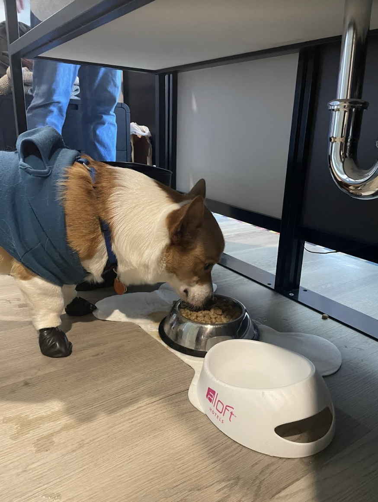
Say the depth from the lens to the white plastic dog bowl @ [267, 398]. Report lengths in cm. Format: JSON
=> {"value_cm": 80.4}
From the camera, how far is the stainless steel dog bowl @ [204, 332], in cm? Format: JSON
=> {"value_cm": 102.3}
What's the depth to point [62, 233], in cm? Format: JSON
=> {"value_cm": 95.8}
